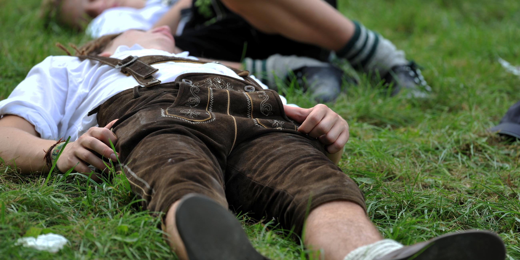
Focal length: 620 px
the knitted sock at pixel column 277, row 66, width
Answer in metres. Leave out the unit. 0.09
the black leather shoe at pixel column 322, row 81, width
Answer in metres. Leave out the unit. 0.11
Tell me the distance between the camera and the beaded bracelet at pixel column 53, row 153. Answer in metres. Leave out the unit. 1.16
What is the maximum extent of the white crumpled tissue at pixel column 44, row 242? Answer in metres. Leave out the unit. 0.08
